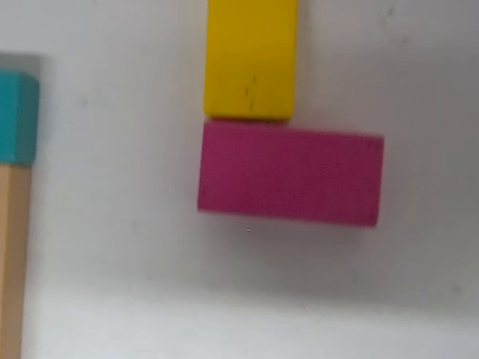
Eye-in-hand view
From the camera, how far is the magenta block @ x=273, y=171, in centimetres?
15.2
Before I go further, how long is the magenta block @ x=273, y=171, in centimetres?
5.9
